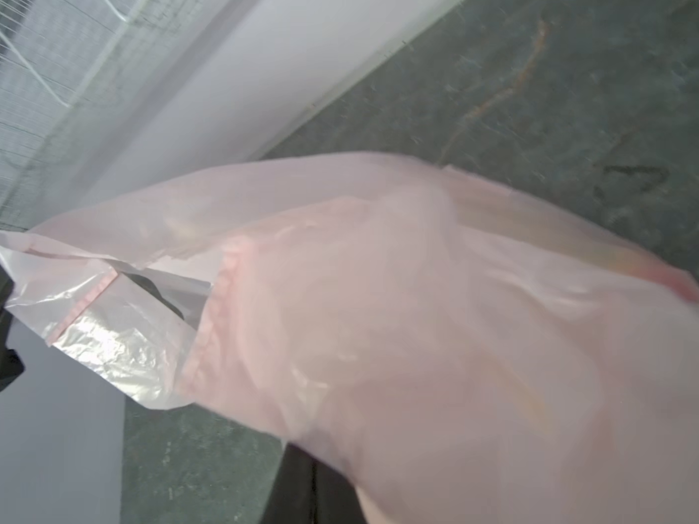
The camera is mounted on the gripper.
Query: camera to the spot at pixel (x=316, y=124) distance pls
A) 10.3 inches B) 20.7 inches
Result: B)
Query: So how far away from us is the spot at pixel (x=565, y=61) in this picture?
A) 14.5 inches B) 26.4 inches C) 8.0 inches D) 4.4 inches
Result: A)
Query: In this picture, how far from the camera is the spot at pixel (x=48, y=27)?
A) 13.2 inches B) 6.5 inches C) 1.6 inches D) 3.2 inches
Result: A)
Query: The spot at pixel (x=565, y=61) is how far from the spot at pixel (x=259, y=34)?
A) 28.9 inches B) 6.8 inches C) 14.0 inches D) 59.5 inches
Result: C)
